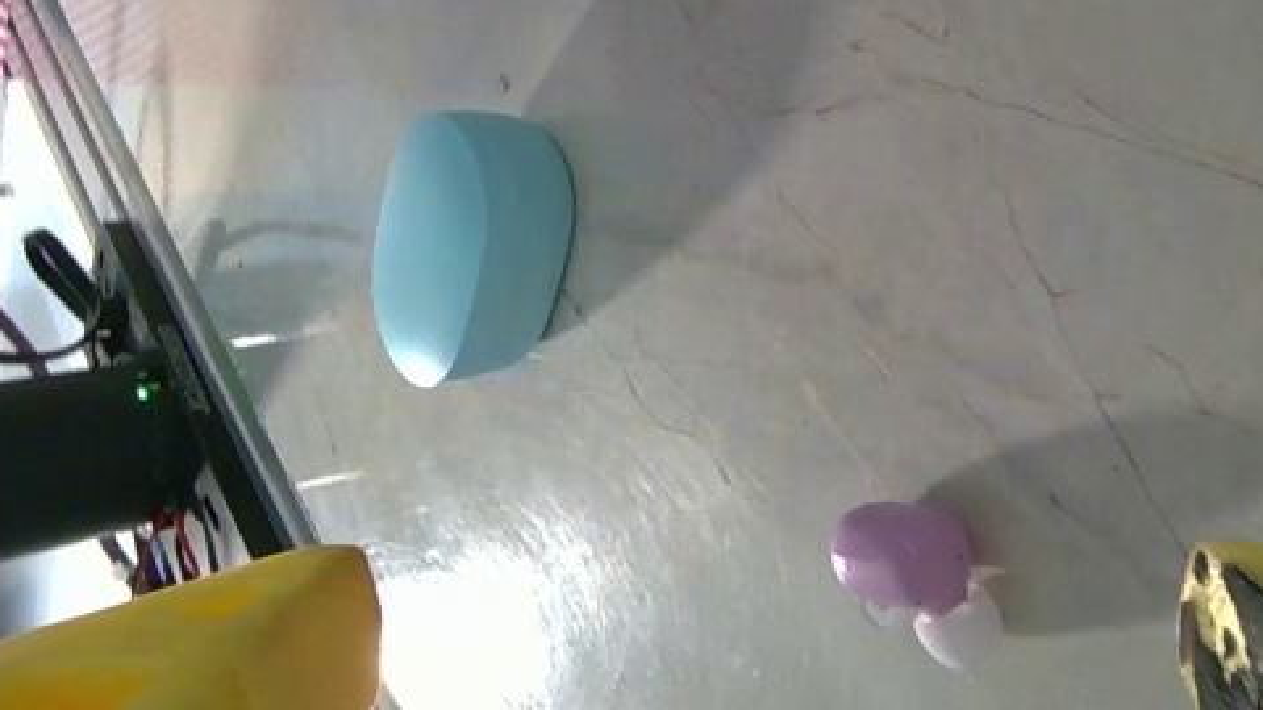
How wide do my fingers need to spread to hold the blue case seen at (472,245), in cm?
Around 4.3 cm.
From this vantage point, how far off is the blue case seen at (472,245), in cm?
Around 20.1 cm.
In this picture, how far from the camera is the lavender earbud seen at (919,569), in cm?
Around 14.6 cm.
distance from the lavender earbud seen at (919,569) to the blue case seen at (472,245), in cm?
Around 10.5 cm.
